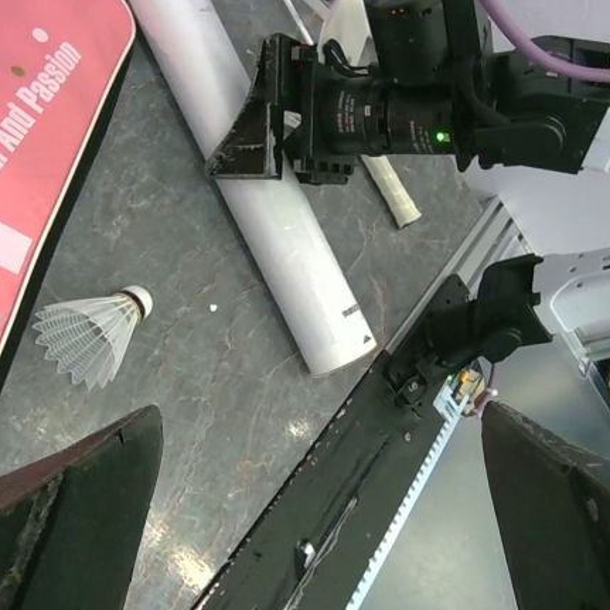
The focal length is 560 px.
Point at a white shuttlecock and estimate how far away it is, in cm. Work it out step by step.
Pixel: (87, 331)
Endpoints: (88, 298), (108, 381)
Size in the image = √((108 − 88)² + (381 − 298)²) = 85 px
Physical size ≈ 5.6 cm
Distance = focal length × physical size / size in the image = 560 × 5.6 / 85 = 36.9 cm
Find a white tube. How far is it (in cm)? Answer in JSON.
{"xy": [184, 33], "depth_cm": 44.7}
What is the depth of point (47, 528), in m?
0.088
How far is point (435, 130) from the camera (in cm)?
37.7
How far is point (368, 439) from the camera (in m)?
0.544
